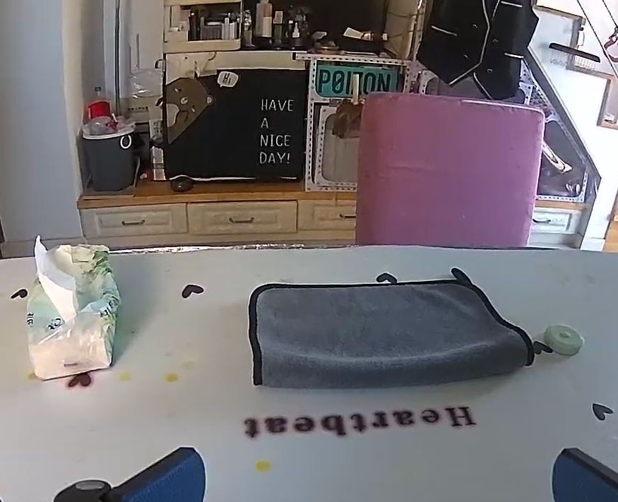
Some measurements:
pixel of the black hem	x=253, y=338
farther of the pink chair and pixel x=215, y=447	The pink chair.
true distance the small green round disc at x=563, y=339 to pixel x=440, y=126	1.5 m.
